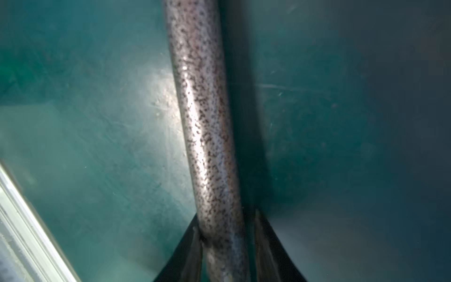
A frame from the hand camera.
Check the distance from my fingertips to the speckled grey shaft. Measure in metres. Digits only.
0.102
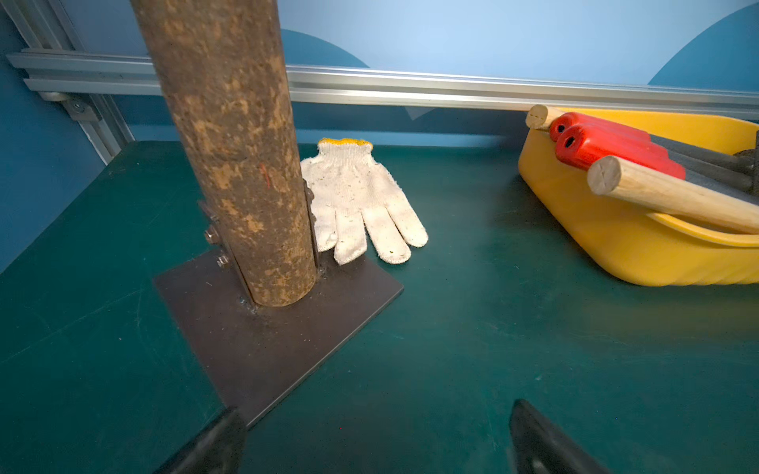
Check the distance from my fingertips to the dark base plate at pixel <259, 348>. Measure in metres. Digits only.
0.108
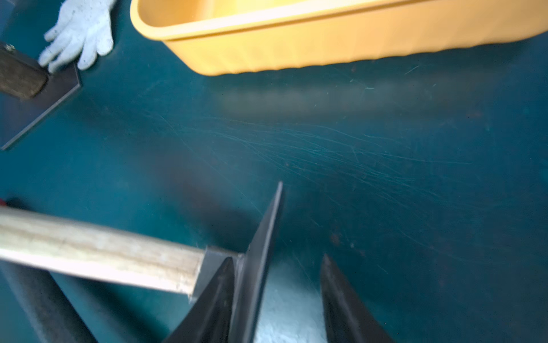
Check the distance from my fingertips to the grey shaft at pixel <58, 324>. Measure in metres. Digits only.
0.189
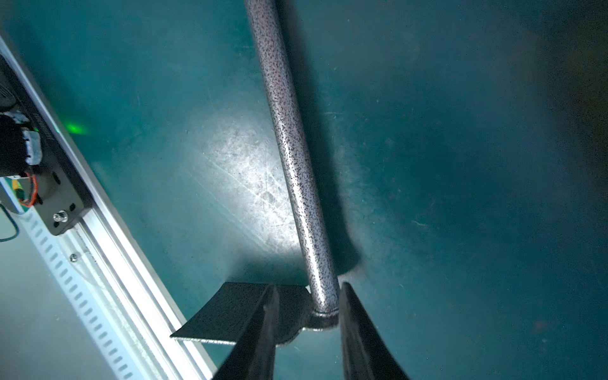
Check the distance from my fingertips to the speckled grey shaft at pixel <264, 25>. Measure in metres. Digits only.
0.170
